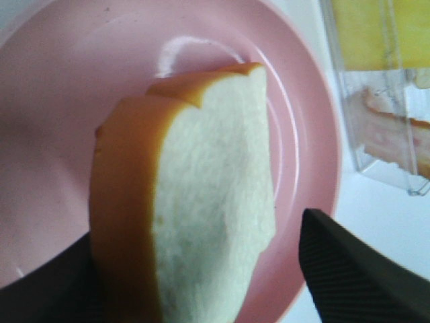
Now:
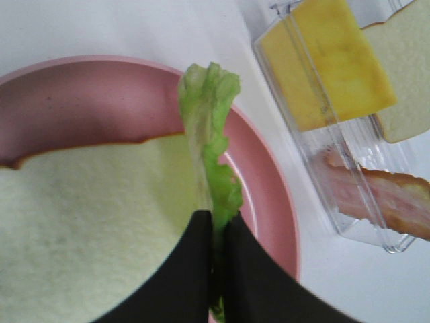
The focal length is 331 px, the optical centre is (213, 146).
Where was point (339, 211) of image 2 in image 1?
[365, 152]
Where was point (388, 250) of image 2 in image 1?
[411, 194]
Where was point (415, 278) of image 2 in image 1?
[405, 210]
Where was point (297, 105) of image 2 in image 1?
[353, 43]
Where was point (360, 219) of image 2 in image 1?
[388, 162]
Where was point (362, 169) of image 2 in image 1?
[410, 119]
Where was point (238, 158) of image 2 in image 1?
[294, 97]
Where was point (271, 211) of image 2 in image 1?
[316, 152]
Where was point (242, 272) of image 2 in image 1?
on the gripper
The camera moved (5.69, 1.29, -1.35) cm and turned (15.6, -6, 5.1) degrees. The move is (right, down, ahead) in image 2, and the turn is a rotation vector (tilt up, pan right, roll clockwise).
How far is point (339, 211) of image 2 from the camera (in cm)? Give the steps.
In image 1: (365, 152)
Lens distortion: small
With the camera's turn undone = (365, 152) rotated by (-15.6, 6, -5.1) degrees = (421, 231)
Disparity in x = 421 - 339 = 82 px
Pixels from centre = 421 - 213 = 208 px
Depth = (focal length * move right - pixels from centre * move ahead) / disparity = (331 * 5.69 - 208 * (-1.35)) / 82 = (1883.39 - (-280.8)) / 82 = 2164.19 / 82 = 26.4 cm
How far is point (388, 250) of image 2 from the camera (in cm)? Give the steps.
In image 1: (411, 194)
Lens distortion: small
With the camera's turn undone = (411, 194) rotated by (-15.6, 6, -5.1) degrees = (488, 277)
Disparity in x = 488 - 388 = 100 px
Pixels from centre = 488 - 213 = 275 px
Depth = (focal length * move right - pixels from centre * move ahead) / disparity = (331 * 5.69 - 275 * (-1.35)) / 100 = (1883.39 - (-371.25)) / 100 = 2254.64 / 100 = 22.5 cm
